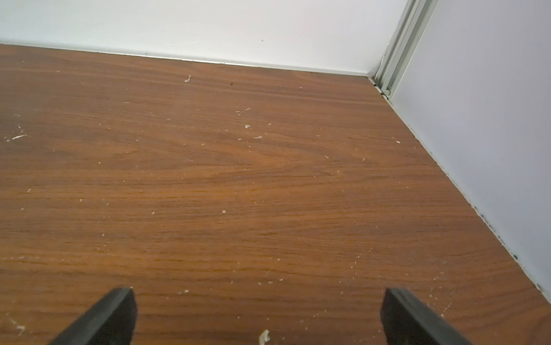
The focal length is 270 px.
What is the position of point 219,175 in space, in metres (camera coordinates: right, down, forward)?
(-0.055, 0.002, 0.260)

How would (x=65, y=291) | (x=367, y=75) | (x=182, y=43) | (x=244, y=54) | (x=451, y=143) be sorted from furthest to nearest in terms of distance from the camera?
(x=367, y=75), (x=244, y=54), (x=182, y=43), (x=451, y=143), (x=65, y=291)

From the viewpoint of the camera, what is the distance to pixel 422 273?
9.24 inches

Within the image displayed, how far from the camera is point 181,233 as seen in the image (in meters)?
0.209

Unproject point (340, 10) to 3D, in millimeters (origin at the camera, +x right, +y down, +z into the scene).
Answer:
(101, -239, 420)

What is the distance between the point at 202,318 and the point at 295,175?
0.153 meters

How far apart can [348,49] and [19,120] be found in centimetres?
47.0

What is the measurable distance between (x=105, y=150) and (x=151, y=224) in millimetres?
101

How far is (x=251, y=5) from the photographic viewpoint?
392 mm

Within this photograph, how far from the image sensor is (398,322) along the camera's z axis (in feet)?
0.310

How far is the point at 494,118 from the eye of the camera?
32.1 cm

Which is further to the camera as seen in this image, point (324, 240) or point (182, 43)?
point (182, 43)

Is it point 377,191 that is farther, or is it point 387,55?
point 387,55

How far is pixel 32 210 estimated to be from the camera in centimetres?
19.2

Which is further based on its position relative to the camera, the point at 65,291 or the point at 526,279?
the point at 526,279

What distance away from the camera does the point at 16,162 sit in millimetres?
218

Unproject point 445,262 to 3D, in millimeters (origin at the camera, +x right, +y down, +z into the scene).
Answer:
(139, 68, 248)

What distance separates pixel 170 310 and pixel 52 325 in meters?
0.066

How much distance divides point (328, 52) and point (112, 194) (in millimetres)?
394

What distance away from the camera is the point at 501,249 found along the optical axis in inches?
10.84

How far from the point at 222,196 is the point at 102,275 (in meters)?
0.106

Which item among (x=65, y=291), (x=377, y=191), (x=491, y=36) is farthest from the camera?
(x=491, y=36)

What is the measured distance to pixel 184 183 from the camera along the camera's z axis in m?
0.243
